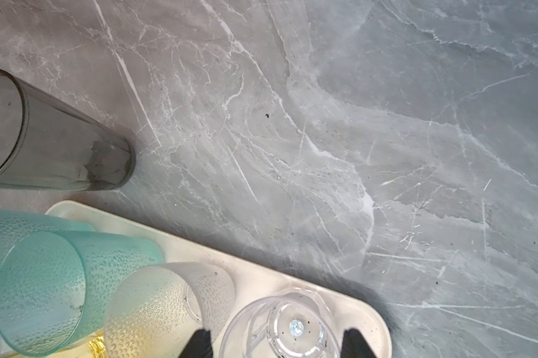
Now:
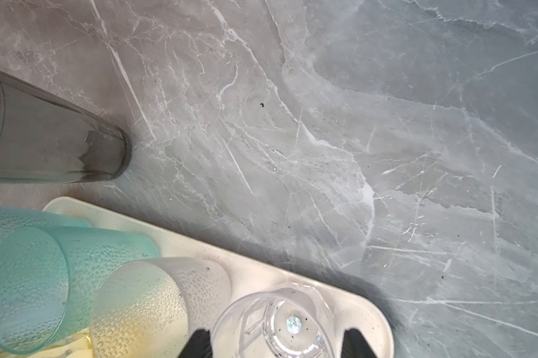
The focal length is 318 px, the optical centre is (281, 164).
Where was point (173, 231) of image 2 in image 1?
[178, 236]
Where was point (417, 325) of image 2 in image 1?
[413, 328]
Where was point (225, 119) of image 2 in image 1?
[230, 128]
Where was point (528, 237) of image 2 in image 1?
[515, 247]
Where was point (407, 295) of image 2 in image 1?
[403, 299]
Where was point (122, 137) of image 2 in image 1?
[128, 148]
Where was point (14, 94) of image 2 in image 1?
[37, 105]
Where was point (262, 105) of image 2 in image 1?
[267, 116]
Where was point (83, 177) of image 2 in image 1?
[88, 187]
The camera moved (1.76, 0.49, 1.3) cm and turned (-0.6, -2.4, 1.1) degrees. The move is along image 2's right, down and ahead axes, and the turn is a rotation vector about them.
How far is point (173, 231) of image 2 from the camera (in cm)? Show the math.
In image 1: (178, 236)
Lens distortion: small
Corrected for the turn = (178, 236) rotated by (0.6, 2.4, -1.1) degrees = (194, 233)
Parallax in x = 194 − 173 = 21 px
Pixels from centre = 194 − 281 = -87 px
Depth = (focal length × move right − pixels from centre × move ahead) / parallax = (318 × 1.76 − (-87) × 1.3) / 21 = (559.68 − (-113.1)) / 21 = 672.78 / 21 = 32.0 cm
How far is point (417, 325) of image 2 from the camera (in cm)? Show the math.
In image 1: (413, 328)
Lens distortion: small, but non-square pixels can throw off triangulation
Estimated depth ≈ 26.0 cm
